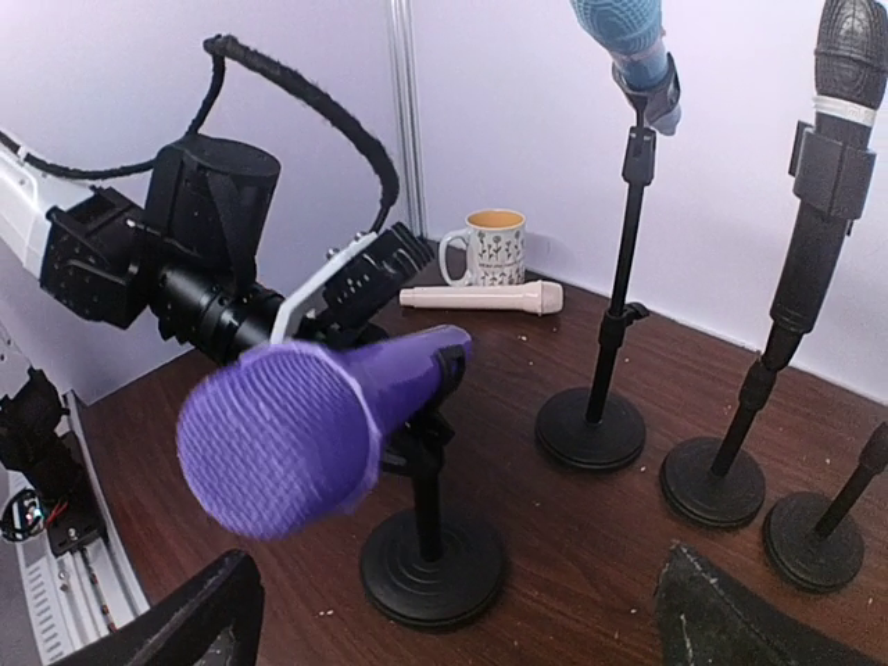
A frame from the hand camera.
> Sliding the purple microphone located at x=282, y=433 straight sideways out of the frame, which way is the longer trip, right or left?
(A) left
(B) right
B
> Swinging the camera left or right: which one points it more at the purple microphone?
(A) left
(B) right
A
